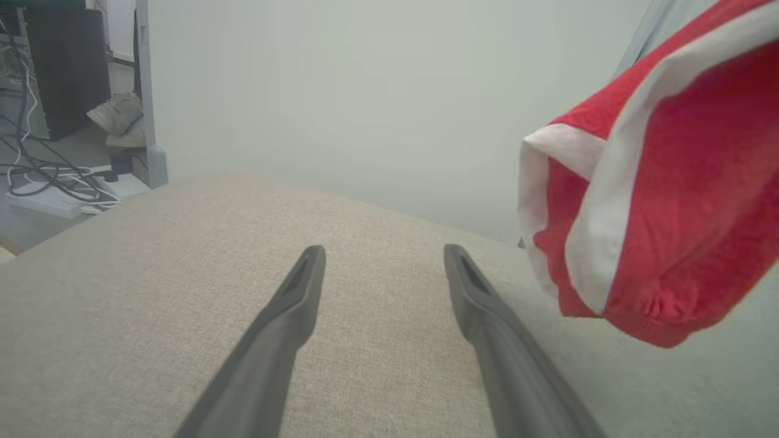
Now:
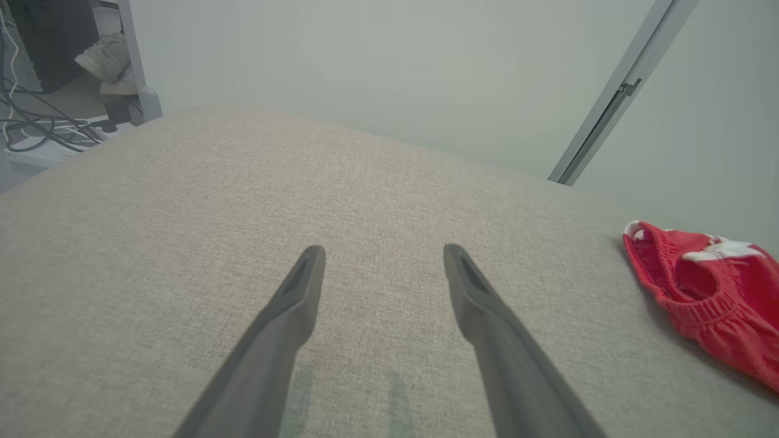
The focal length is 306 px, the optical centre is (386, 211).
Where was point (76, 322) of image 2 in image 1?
[109, 365]
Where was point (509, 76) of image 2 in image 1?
[483, 151]
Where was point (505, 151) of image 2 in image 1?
[482, 215]
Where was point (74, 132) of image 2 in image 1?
[76, 180]
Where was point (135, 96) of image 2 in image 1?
[140, 150]
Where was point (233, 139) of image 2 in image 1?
[240, 206]
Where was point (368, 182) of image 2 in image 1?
[355, 248]
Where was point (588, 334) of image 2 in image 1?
hidden
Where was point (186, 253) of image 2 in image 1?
[200, 310]
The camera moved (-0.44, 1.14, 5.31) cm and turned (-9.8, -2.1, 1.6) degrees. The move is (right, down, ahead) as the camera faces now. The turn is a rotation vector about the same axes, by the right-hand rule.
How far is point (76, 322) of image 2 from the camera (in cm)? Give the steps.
Match in image 1: (109, 365)
Lens distortion: too large to triangulate
Depth ≈ 14.7 cm
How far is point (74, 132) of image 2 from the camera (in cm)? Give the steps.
Match in image 1: (76, 180)
Lens distortion: too large to triangulate
Depth ≈ 87.7 cm
